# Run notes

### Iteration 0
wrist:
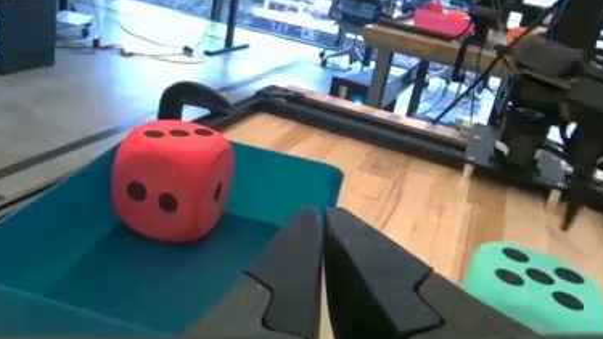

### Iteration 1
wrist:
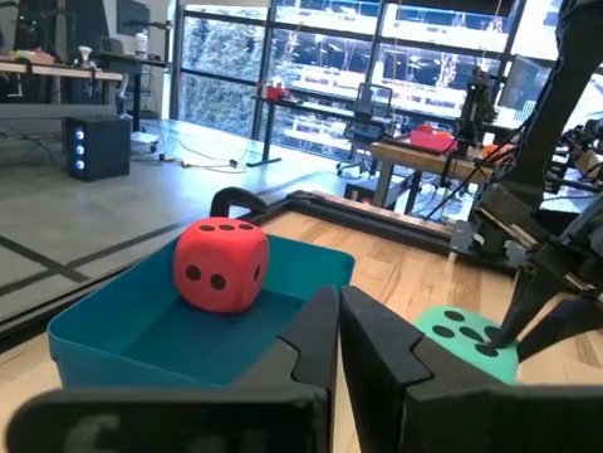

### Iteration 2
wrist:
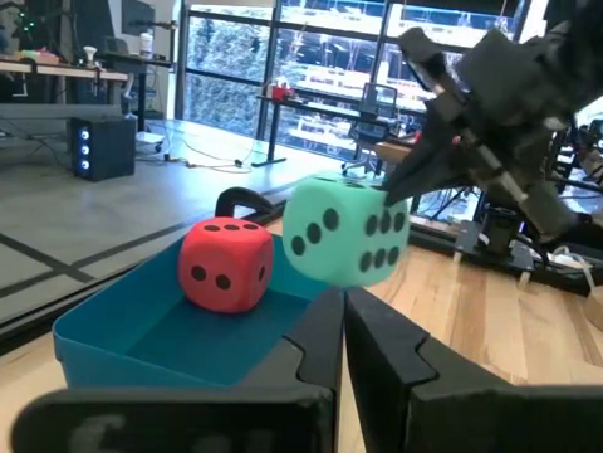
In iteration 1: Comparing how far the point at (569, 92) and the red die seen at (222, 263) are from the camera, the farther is the point at (569, 92).
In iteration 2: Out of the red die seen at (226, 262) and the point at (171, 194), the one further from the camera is the point at (171, 194).
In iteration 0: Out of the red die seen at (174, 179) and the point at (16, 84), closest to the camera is the red die seen at (174, 179).
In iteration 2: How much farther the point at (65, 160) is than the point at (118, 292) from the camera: 338.9 cm.
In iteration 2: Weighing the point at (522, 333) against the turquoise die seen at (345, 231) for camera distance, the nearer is the turquoise die seen at (345, 231).
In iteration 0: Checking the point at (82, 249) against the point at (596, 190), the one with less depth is the point at (82, 249).
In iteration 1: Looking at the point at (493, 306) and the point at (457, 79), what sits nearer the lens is the point at (493, 306).
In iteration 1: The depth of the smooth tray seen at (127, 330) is 35.4 cm.
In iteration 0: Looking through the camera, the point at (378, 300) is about 7.0 cm away.
